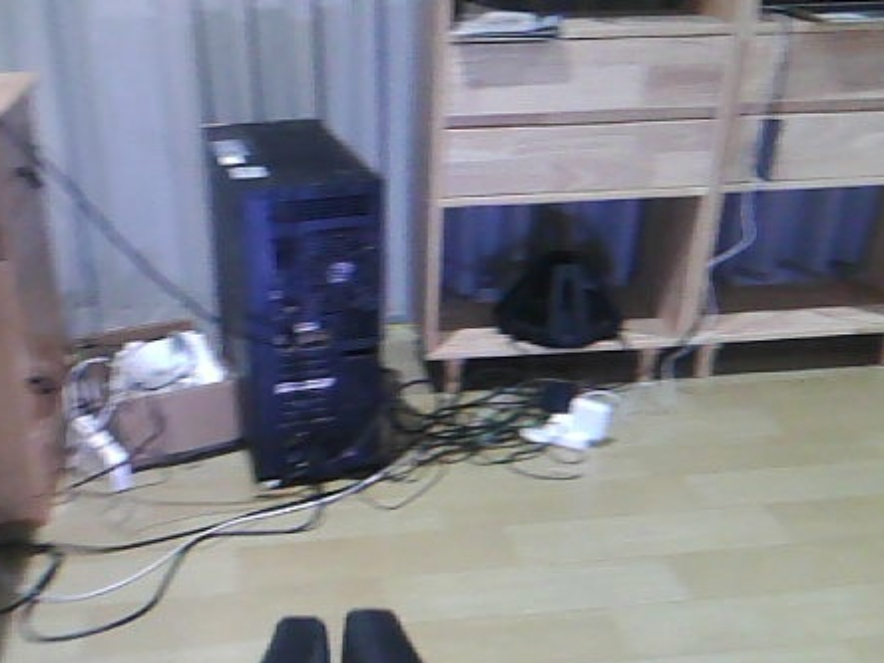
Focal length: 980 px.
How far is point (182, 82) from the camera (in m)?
2.188
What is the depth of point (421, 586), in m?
1.617
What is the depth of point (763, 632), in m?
1.501
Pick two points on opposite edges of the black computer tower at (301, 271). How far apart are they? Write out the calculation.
Physical size ≈ 73.9 cm
Endpoints: (290, 122), (317, 479)
Apparent size = √((317 − 290)² + (479 − 122)²) = 358 px
